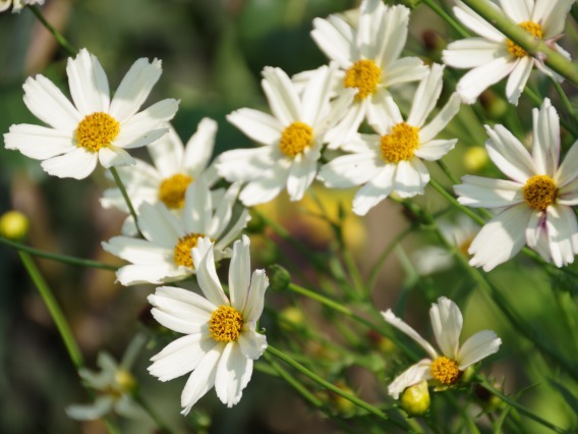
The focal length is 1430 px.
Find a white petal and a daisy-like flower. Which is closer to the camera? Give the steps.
White petal: at (545, 139), depth ≈ 35.9 cm
Daisy-like flower: at (90, 118), depth ≈ 40.9 cm
Compare the depths: 35.9 < 40.9
Closer: white petal
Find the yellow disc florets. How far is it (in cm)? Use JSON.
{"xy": [97, 131], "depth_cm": 40.3}
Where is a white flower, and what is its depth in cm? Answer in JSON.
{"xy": [213, 328], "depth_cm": 37.5}
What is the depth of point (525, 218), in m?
0.362
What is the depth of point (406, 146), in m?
0.393
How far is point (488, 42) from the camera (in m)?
0.389
